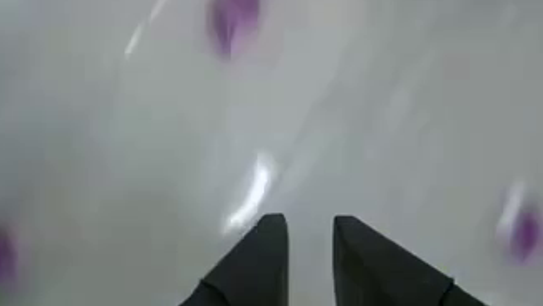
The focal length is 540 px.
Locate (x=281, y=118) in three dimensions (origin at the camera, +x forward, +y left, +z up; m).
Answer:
(0.229, -0.004, 0.015)

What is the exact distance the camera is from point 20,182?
0.664ft

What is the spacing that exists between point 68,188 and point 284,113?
92 millimetres

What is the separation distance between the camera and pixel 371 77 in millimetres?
241

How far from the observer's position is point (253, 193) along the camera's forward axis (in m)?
0.223

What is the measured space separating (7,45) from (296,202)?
5.15 inches

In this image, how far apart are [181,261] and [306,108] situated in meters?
0.082

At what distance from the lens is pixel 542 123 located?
0.259m

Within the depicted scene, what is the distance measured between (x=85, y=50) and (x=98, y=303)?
99 mm

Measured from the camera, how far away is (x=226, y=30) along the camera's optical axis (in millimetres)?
227

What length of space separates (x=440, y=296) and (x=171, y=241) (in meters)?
0.156

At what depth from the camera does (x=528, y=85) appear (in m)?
0.260

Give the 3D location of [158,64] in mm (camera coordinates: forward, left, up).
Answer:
(219, 46, 36)

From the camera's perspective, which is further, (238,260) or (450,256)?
(450,256)

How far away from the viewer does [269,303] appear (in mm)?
69

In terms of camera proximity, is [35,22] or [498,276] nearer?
[35,22]

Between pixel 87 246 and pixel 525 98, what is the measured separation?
20.9cm

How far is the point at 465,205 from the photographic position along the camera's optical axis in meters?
0.245

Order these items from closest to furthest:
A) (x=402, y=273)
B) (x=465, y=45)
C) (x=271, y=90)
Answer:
(x=402, y=273) → (x=271, y=90) → (x=465, y=45)

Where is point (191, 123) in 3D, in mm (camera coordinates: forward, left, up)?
(220, 33, 12)

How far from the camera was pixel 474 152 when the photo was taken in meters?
0.249

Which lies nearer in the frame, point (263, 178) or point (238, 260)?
point (238, 260)

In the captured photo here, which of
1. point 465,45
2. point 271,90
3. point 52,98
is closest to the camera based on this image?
point 52,98
